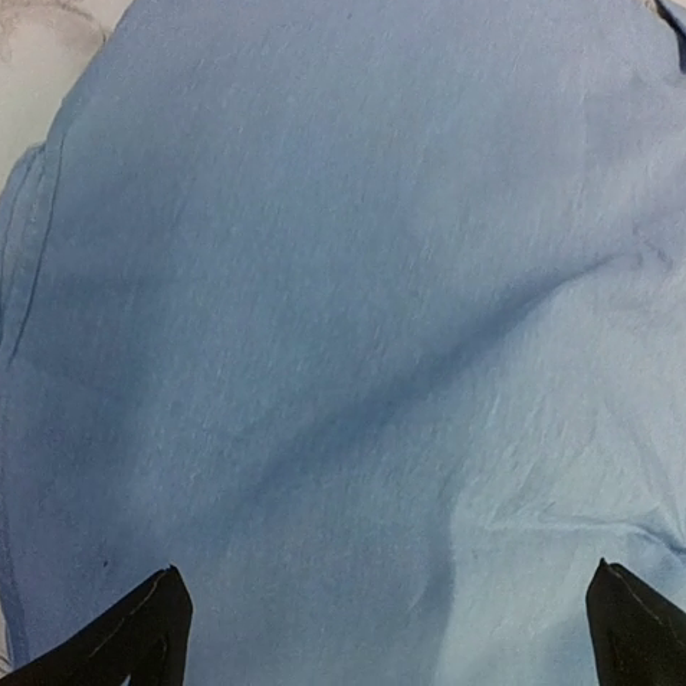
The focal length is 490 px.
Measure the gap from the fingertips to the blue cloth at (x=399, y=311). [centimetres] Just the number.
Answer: 9.9
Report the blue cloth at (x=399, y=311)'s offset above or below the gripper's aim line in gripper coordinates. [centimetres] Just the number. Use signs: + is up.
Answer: 3.0
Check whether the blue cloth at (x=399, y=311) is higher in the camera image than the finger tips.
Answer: yes
